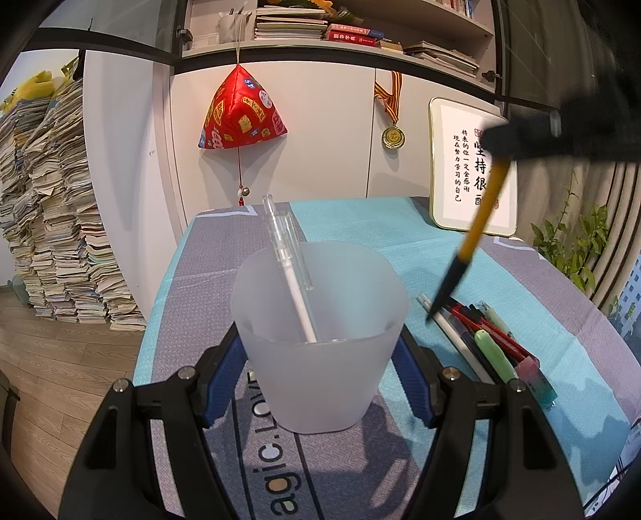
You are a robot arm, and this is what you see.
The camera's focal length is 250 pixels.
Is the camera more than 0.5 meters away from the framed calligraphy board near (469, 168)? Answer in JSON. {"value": false}
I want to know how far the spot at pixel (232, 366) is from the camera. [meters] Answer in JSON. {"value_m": 0.091}
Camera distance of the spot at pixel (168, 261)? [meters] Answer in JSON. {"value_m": 0.591}
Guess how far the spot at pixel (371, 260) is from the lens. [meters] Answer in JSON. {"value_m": 0.124}
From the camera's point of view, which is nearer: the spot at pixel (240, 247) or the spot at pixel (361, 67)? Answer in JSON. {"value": "spot at pixel (240, 247)"}
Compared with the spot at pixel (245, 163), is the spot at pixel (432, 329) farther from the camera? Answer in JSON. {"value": false}
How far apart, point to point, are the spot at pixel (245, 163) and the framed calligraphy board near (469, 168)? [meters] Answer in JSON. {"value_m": 0.502}
